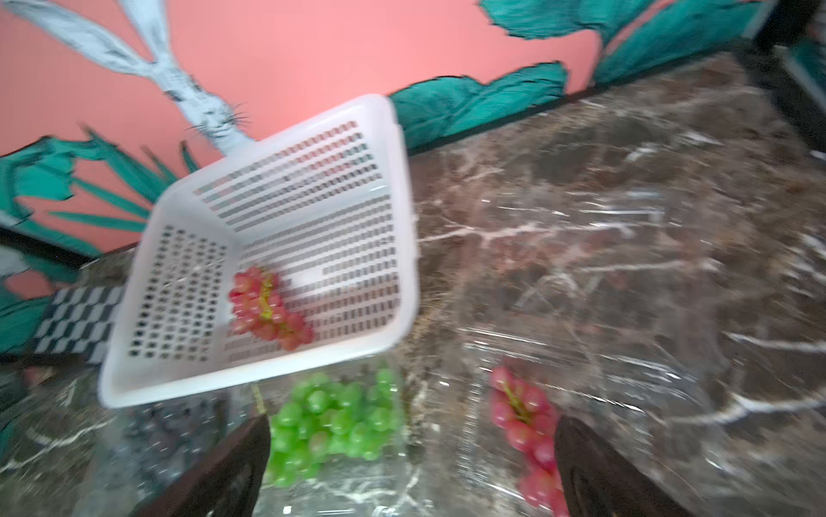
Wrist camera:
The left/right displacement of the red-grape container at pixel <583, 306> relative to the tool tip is 6.3 inches to the right.
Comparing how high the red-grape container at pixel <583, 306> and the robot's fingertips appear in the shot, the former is higher.
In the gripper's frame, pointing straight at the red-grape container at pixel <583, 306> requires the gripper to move down.
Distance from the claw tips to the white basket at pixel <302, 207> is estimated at 14.8 inches.
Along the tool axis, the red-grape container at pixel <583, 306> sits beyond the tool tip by 6.4 inches.
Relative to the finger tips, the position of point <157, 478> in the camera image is lower.
